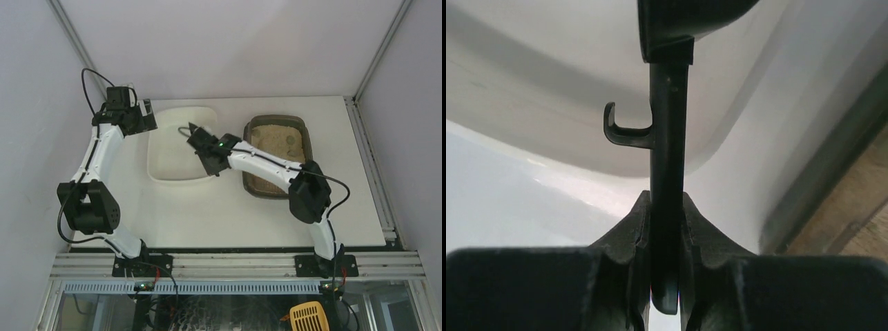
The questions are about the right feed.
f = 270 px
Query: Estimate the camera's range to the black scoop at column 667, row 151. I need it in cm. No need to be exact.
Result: 9
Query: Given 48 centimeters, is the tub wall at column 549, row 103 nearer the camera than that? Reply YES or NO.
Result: YES
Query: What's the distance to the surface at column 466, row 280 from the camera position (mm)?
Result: 32
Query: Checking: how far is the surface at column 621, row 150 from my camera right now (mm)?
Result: 219
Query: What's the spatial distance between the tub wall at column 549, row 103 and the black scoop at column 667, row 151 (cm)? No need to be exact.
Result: 18
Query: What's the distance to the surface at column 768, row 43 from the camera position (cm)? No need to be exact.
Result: 22
